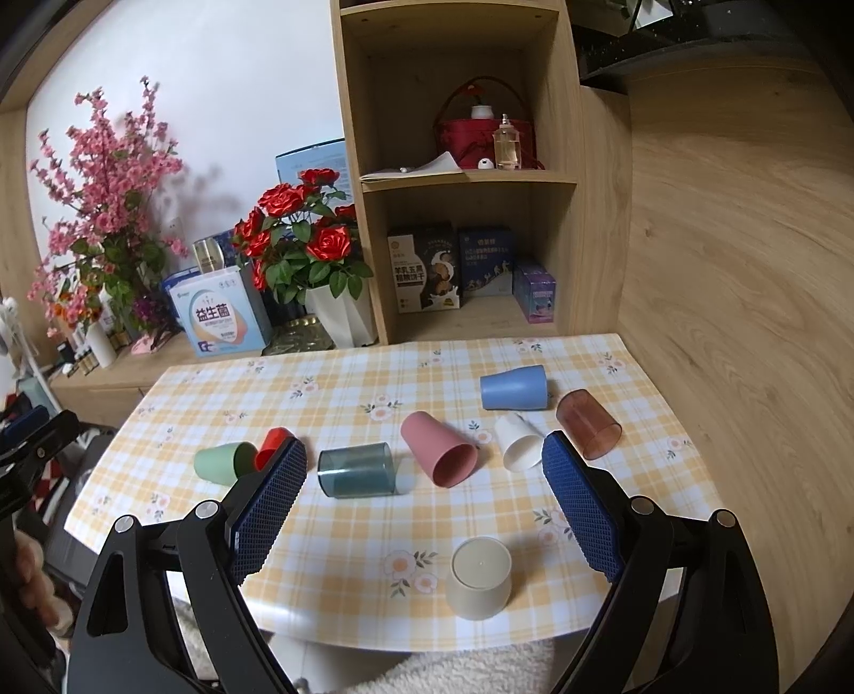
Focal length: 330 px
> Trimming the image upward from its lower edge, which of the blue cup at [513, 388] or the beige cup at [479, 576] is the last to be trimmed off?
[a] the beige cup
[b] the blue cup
b
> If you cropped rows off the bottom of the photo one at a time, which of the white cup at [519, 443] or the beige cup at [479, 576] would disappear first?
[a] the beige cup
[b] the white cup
a
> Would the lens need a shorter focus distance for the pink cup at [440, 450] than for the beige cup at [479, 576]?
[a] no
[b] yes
a
